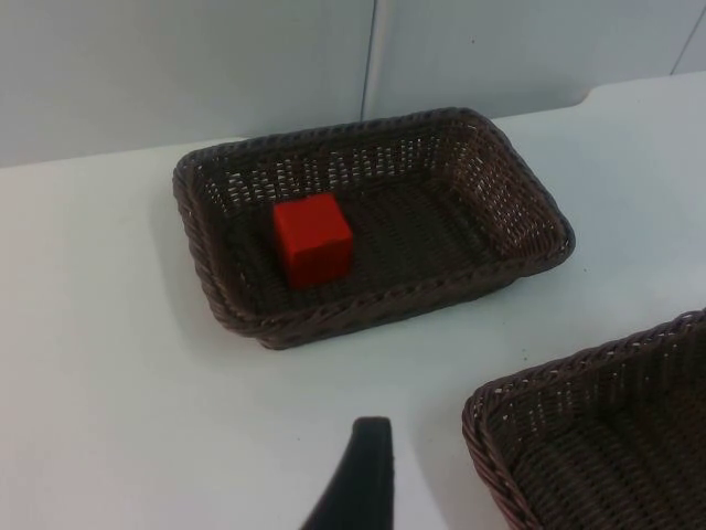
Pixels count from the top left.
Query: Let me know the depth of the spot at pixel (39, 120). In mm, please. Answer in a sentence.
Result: Looking through the camera, the spot at pixel (39, 120) is about 597 mm away.
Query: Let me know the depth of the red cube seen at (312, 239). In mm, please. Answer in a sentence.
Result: Looking through the camera, the red cube seen at (312, 239) is about 511 mm away.
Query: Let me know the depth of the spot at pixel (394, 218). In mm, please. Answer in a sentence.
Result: Looking through the camera, the spot at pixel (394, 218) is about 608 mm away.
